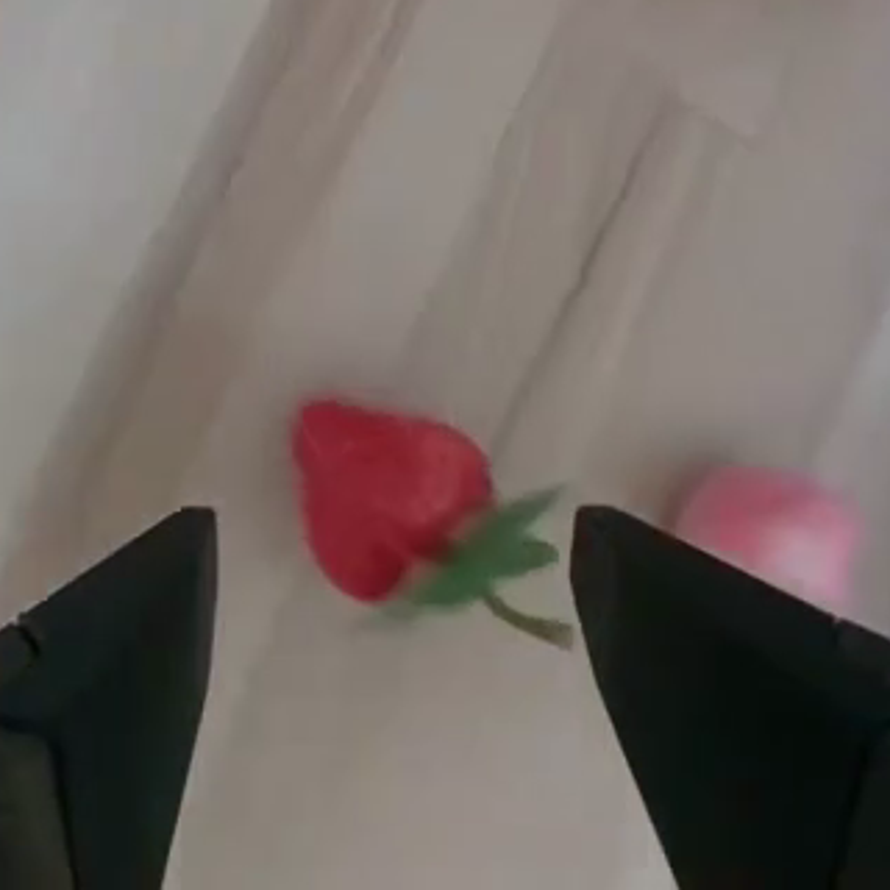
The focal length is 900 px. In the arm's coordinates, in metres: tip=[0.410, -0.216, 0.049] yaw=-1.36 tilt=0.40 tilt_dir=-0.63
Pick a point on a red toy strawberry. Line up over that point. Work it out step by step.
Red toy strawberry: at (415, 543)
Where the gripper would land: (322, 502)
Gap right in the picture: about 0.012 m
Gap up in the picture: about -0.006 m
Picture right, in the arm's axes = (cos(yaw), sin(yaw)) = (cos(-1.36), sin(-1.36)) = (0.209, -0.978)
Picture up, in the arm's axes = (-sin(yaw), cos(yaw)) = (0.978, 0.209)
Move = gap right * picture right + gap up * picture up = 0.012 * (0.209, -0.978) + (-0.006) * (0.978, 0.209) = (-0.003, -0.013) m
New position = tip + move = (0.410, -0.216) + (-0.003, -0.013) = (0.407, -0.229) m
Distance to move = sqrt((-0.003)^2 + (-0.013)^2) = 0.013 m
Lined up already (within 0.02 m)? 0.013 < 0.02, so yes
